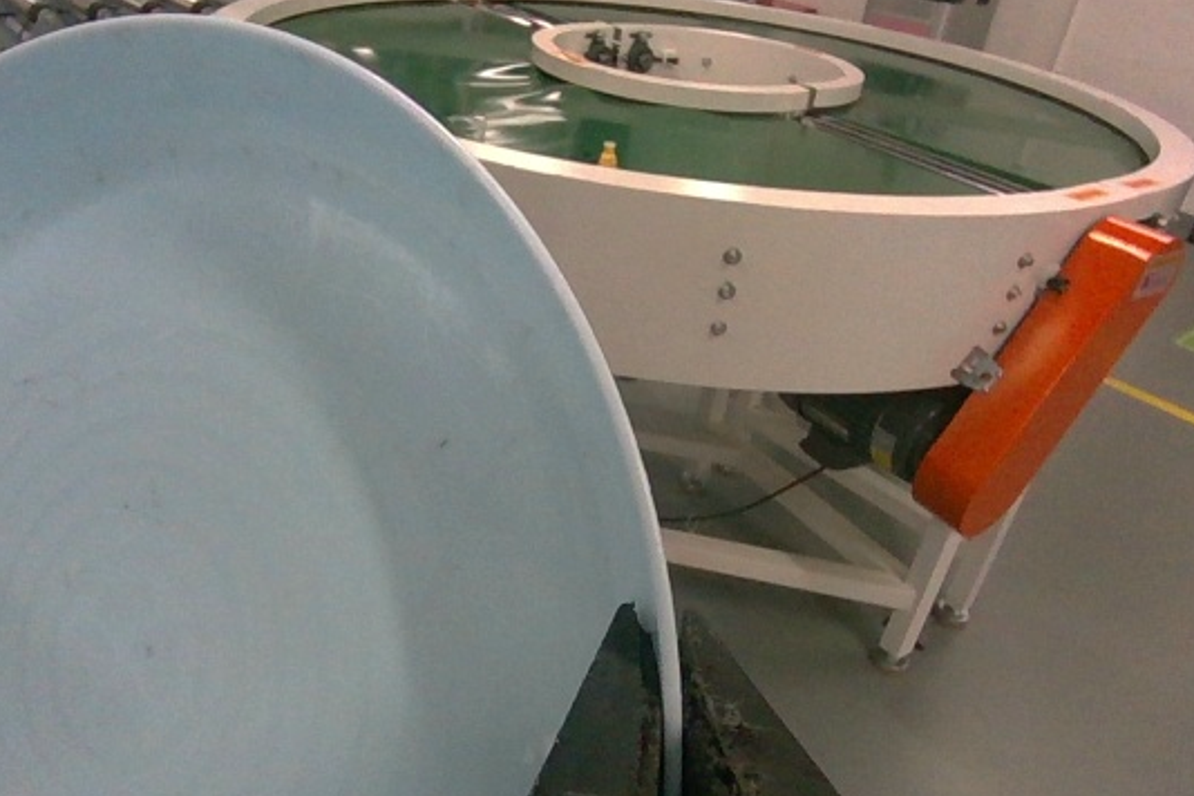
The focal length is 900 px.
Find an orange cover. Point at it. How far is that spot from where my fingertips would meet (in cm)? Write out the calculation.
Where the fingertips would meet: pixel (653, 641), depth ≈ 10.1 cm
Orange cover: pixel (1074, 336), depth ≈ 109.6 cm
Forward = object depth - fingertip depth = 109.6 - 10.1 = 99.5 cm
Right of the fingertips ≈ 60.5 cm
Down from the fingertips ≈ -14.8 cm
Total distance = √(forward² + right² + down²) = √(99.5² + 60.5² + (-14.8)²) = 117.4 cm
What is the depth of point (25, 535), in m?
0.145
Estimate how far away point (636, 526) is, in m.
0.095
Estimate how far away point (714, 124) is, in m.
1.410
